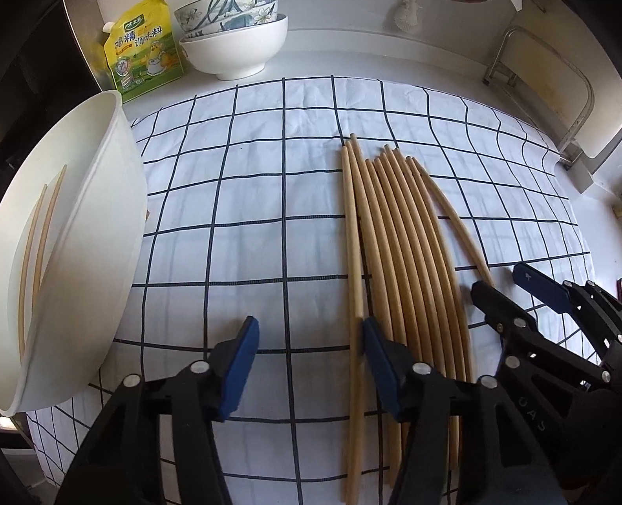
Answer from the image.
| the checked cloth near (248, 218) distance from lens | 15 cm |
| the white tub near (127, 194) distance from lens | 11 cm |
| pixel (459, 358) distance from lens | 11 cm |
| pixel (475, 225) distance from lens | 15 cm |
